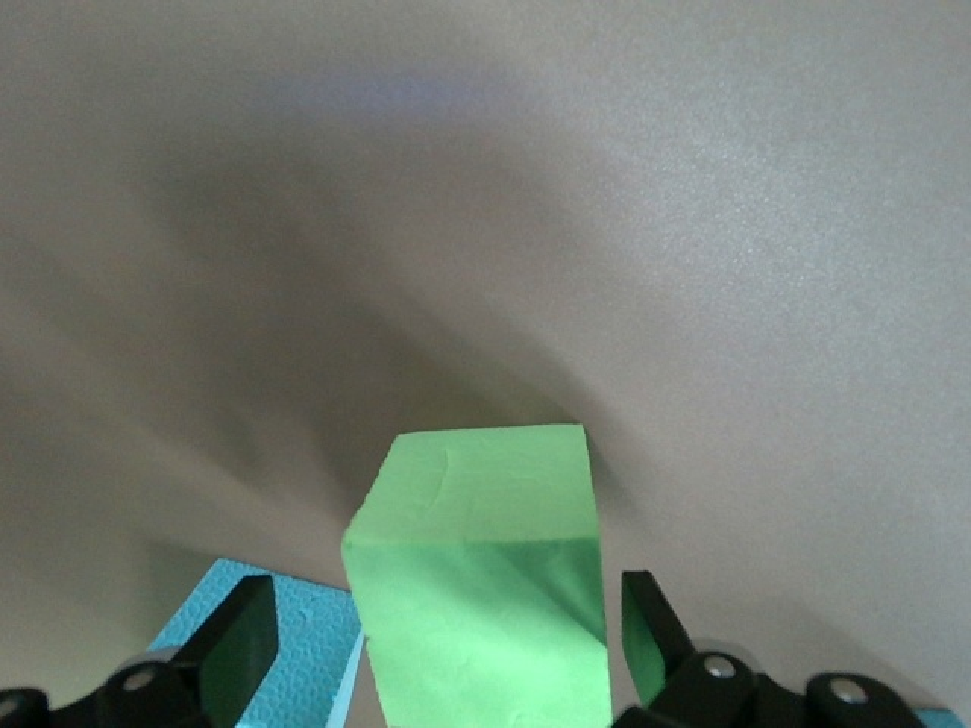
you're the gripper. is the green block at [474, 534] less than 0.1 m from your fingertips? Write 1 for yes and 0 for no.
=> 1
